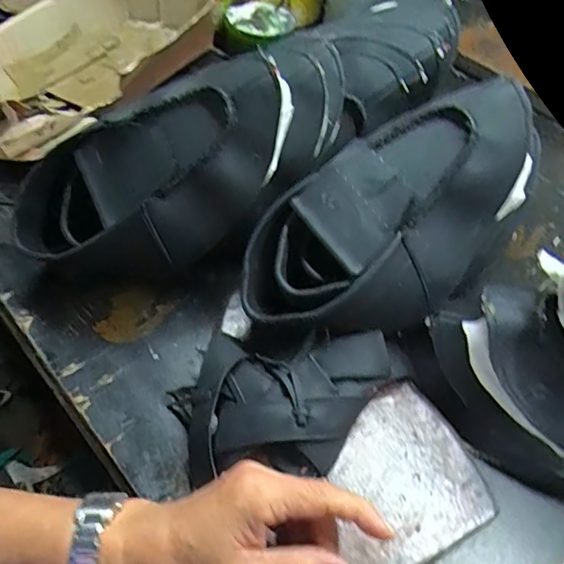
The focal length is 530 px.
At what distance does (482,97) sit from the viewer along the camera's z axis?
0.399 meters

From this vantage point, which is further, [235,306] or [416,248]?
[235,306]

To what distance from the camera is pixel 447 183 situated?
0.396 metres

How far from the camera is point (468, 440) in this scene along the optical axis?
1.414 ft

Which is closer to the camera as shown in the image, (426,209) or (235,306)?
(426,209)

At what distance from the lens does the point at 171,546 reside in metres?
0.292

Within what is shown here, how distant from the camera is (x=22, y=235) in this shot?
1.581 feet

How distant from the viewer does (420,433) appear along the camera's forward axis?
42.0 centimetres

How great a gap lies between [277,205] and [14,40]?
428 mm

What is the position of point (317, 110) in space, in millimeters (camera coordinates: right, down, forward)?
(31, -151, 465)

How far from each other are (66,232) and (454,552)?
414 mm

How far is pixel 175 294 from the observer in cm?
50.0

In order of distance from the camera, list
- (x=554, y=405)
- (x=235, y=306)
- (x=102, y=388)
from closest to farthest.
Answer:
(x=554, y=405) → (x=102, y=388) → (x=235, y=306)

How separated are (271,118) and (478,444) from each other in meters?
0.309

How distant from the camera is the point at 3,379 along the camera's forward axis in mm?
1239

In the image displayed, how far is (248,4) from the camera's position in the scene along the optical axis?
73.1 centimetres

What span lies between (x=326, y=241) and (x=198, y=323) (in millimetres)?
151

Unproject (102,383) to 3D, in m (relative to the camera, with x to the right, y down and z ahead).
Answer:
(-0.150, 0.085, 0.443)

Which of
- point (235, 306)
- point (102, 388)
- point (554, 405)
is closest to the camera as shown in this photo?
point (554, 405)

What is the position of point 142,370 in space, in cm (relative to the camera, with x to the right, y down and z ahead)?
(-12.0, 7.6, 45.5)

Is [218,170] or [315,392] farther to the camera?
[218,170]

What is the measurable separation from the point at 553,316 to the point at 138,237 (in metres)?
0.335

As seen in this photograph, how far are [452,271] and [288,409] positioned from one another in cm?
17.2
